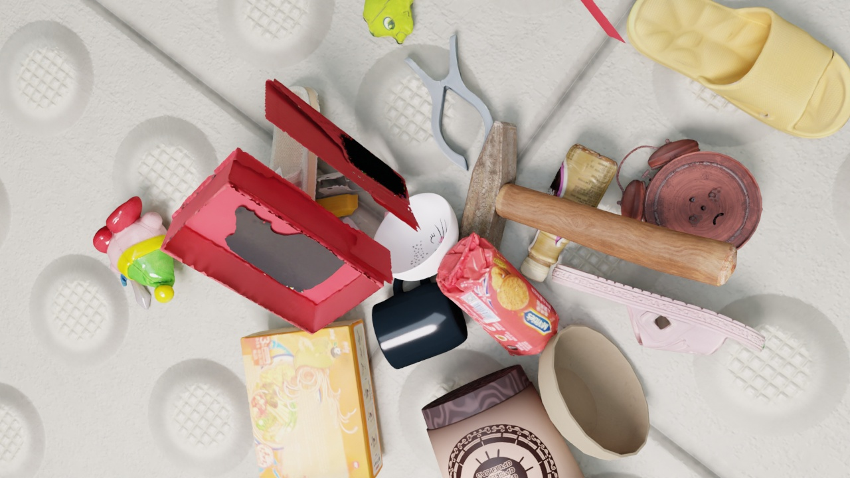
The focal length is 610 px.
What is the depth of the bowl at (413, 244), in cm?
74.0
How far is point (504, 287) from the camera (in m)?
0.661
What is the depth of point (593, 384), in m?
0.663
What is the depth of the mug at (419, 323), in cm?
75.1
